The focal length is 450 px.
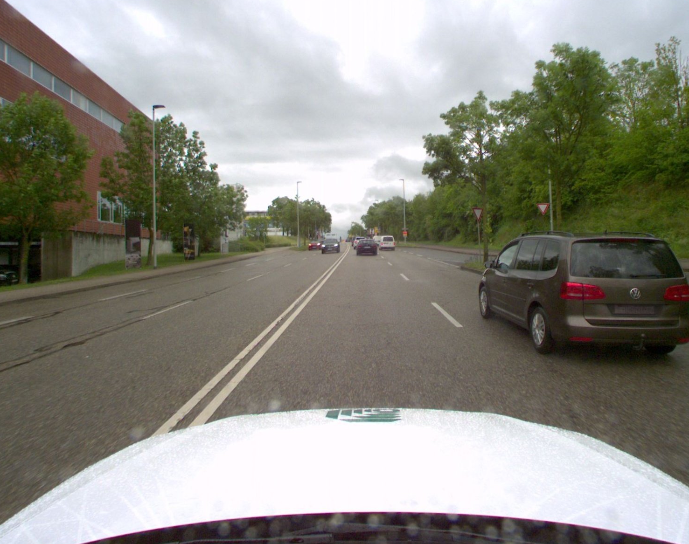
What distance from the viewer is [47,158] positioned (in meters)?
19.6

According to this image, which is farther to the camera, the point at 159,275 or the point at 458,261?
the point at 458,261

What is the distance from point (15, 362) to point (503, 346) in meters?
6.92

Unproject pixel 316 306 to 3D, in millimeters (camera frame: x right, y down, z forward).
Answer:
(-632, 782, 10638)

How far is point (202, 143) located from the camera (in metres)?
32.3

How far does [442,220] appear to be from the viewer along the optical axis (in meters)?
65.4

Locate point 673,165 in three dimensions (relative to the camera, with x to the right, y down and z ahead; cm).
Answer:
(1579, -504, 2094)

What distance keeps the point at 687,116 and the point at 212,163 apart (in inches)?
1196

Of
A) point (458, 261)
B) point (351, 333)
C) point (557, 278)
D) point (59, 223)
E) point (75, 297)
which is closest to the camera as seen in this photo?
point (557, 278)

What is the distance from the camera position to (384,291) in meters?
13.4

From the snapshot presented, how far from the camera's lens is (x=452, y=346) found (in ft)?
21.0

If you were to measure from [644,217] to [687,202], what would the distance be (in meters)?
2.25

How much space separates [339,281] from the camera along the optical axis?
54.1 ft

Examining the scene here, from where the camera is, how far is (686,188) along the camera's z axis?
2110 centimetres

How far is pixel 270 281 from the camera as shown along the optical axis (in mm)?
18170

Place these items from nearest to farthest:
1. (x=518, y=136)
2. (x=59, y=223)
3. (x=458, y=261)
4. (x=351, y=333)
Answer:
1. (x=351, y=333)
2. (x=518, y=136)
3. (x=59, y=223)
4. (x=458, y=261)

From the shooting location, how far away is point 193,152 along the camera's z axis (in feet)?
107

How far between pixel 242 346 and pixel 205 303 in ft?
18.9

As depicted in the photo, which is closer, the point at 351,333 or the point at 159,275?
the point at 351,333

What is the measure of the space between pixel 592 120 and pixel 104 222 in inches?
1583

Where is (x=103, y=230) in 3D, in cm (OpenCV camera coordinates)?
(-2137, -370, 4063)

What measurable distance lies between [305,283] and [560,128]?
9.45 metres
